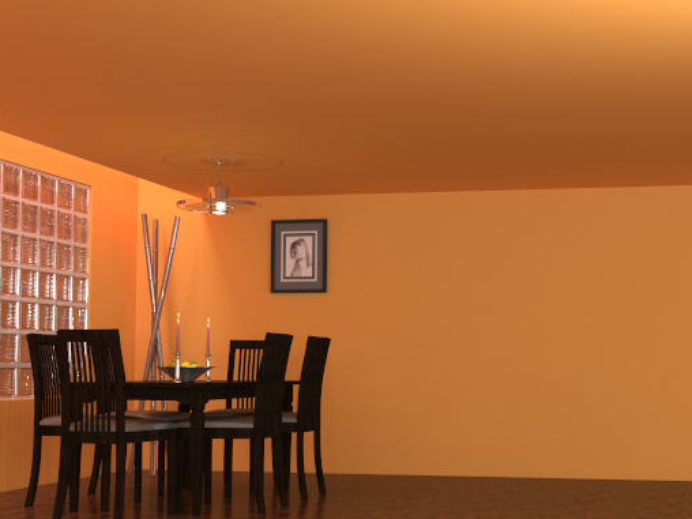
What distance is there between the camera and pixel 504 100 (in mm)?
4815

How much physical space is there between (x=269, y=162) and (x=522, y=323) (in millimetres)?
1840

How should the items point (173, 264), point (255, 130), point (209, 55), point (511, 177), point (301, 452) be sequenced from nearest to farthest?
point (209, 55) < point (255, 130) < point (301, 452) < point (511, 177) < point (173, 264)

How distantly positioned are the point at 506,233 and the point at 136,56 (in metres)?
3.40

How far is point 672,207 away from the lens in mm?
6925

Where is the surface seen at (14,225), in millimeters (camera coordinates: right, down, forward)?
(-1740, -176, 6588)

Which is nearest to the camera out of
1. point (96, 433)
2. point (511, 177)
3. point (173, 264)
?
point (96, 433)

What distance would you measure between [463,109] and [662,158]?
5.03 feet

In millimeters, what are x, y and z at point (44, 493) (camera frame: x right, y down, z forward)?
(-1524, 1193, 6270)

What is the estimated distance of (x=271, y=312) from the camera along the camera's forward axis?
759 cm

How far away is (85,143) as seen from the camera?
597 cm

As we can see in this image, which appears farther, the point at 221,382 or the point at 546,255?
the point at 546,255

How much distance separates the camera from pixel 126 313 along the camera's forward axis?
25.3 ft

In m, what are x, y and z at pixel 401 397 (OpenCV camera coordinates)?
(0.33, 0.83, 7.30)

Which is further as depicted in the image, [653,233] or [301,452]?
[653,233]

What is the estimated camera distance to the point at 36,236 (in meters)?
6.78

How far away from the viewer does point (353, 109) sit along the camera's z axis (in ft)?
16.6

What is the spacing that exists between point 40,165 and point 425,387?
253 cm

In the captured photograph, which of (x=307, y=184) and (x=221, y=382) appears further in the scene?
(x=307, y=184)

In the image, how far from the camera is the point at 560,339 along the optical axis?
7.05 metres

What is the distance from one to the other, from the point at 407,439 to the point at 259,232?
5.25 ft

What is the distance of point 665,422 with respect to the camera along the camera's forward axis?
6825 millimetres

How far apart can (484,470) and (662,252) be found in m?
1.66
